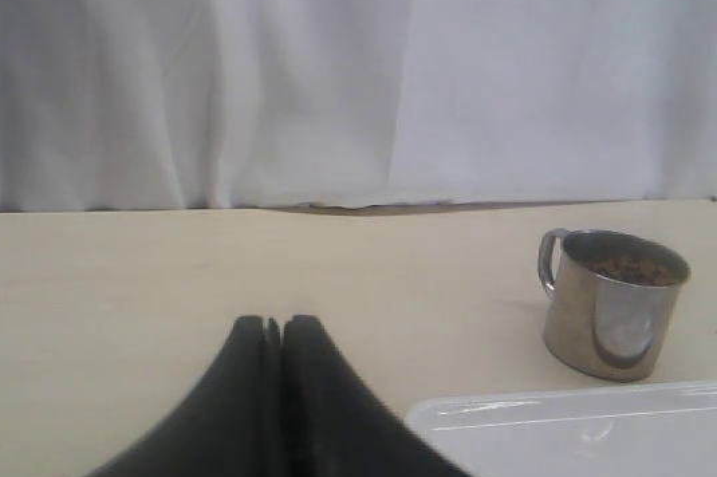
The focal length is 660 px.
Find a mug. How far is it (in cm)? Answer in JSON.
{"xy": [614, 288], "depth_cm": 43.6}
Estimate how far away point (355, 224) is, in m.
0.677
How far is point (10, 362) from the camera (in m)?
0.462
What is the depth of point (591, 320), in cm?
45.4
